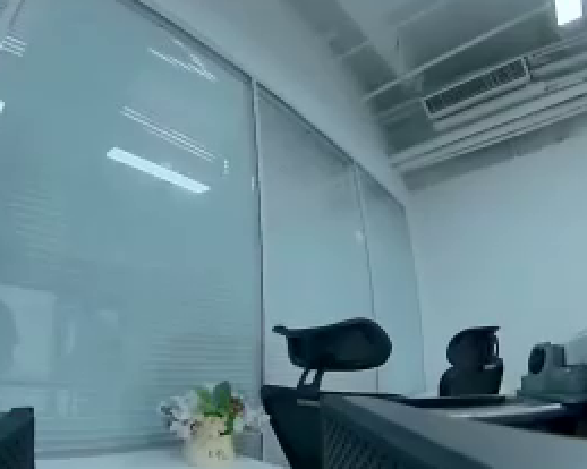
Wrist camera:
depth of pixel <173, 390>
In m, please. Answer: 0.88
Could you estimate how far pixel <397, 161> is from the camera? In m, please. Answer: 3.24
How much farther into the scene does pixel <230, 37> lie than pixel <286, 363>? In m, please. Answer: 0.21
is pixel <354, 309> behind pixel <69, 325> depth-wise
True or false? Answer: true
Find the distance between pixel <91, 189> and the camera. In m, please. Answer: 0.78
